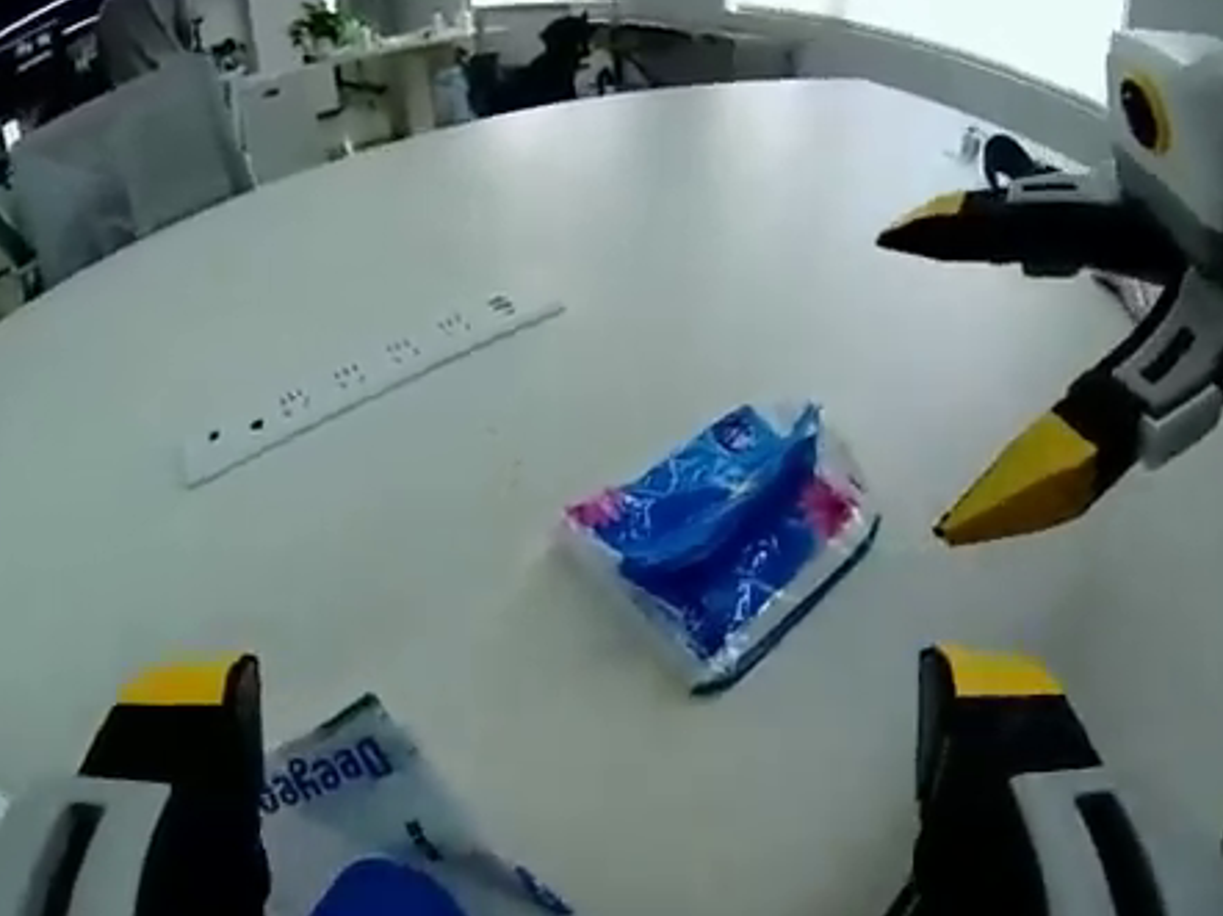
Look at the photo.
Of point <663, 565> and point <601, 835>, point <601, 835> is lower.
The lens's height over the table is 22.9 cm.
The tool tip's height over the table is 10.8 cm.
